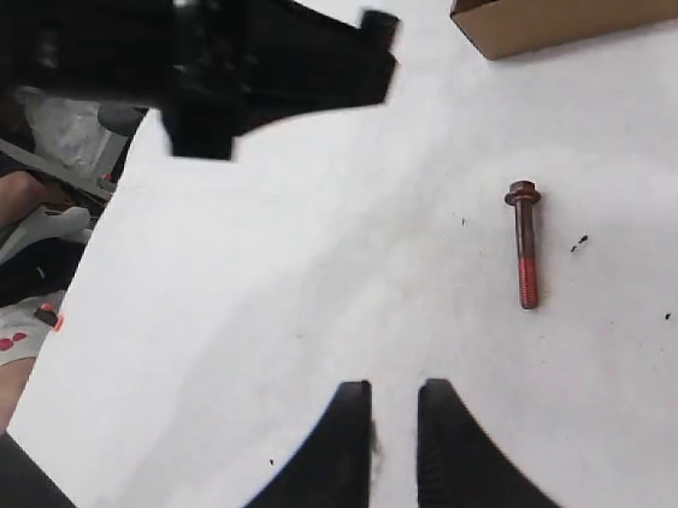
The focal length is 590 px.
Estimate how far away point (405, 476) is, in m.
0.333
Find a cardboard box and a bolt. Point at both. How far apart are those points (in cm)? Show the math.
Cardboard box: pixel (501, 27), depth: about 37.2 cm
Bolt: pixel (523, 195), depth: about 34.0 cm
Offset in the image plane: about 10.9 cm
Depth offset = 37.2 - 34.0 = 3.2 cm
Straight-line distance = sqrt(offset in the image plane^2 + depth offset^2) = sqrt(10.9^2 + 3.2^2) = 11.4 cm
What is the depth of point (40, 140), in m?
2.380
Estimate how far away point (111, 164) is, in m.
2.275
